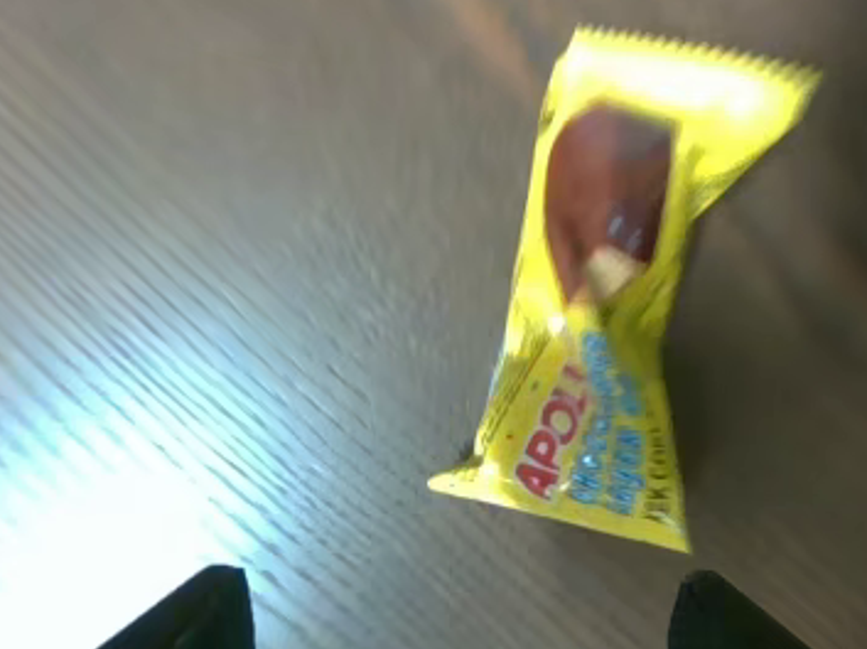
need to line up on the packet, how much each way
Answer in centimetres. Roughly is fine. Write numbers in words. four centimetres right and four centimetres up
The packet — how far ahead of the fingertips along the approach axis (centimetres)? Roughly is fine. Write numbers in words. ten centimetres
